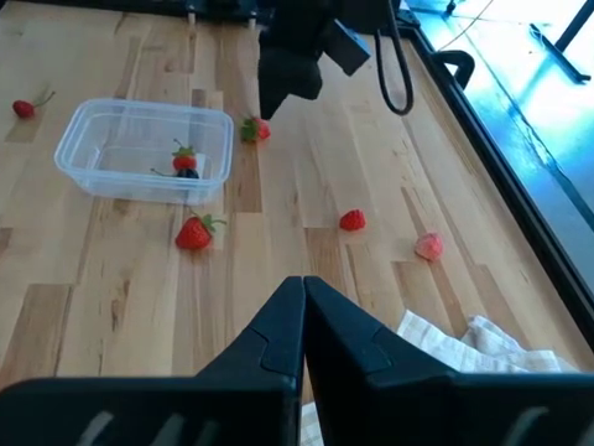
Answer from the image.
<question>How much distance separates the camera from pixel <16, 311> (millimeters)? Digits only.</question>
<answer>328</answer>
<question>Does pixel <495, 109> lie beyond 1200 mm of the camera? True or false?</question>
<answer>True</answer>
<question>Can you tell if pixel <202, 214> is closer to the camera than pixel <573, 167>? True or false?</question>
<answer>True</answer>
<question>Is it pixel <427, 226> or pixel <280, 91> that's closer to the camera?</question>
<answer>pixel <280, 91></answer>
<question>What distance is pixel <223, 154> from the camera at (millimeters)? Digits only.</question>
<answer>469</answer>
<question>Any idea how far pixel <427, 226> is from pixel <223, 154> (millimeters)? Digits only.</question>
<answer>260</answer>
